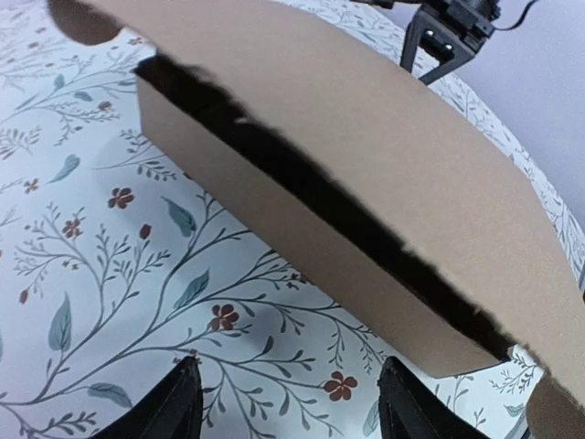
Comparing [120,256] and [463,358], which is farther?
[120,256]

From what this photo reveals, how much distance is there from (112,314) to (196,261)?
0.055 m

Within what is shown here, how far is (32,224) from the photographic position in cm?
14.5

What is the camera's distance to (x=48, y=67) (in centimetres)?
21.4

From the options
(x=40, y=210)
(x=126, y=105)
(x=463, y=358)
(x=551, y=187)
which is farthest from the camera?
(x=551, y=187)

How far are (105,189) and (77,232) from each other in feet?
0.111

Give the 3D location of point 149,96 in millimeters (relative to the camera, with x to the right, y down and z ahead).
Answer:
(-80, -67, 157)

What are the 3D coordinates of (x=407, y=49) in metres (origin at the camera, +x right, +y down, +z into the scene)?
(0.107, -0.151, 0.245)

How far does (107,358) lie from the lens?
0.125m

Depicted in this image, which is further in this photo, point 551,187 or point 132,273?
point 551,187

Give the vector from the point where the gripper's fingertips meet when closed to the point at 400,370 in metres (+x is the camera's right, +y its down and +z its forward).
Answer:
(0.033, -0.006, -0.012)

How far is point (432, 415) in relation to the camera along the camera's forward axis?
58 millimetres

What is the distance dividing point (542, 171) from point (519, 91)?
15.0 cm

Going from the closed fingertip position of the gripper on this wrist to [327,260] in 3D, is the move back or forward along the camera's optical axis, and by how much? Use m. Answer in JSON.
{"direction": "forward", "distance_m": 0.058}

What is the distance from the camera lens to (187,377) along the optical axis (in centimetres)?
8.0

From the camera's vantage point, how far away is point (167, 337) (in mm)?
141

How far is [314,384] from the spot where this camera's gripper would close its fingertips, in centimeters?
6.8

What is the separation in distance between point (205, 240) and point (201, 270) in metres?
0.018

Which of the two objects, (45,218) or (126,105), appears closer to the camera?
(45,218)

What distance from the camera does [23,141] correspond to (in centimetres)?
16.9

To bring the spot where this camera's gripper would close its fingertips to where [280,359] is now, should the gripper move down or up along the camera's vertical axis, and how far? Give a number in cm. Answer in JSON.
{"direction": "down", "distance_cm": 2.3}

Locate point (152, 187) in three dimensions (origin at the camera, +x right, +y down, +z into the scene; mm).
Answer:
(-87, -17, 183)

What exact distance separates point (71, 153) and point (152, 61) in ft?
0.287

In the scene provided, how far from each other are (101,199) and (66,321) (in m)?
0.077

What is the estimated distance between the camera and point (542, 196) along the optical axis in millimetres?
343

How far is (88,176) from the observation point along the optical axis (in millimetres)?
173

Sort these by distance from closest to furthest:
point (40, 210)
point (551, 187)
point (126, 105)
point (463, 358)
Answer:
point (463, 358) < point (40, 210) < point (126, 105) < point (551, 187)
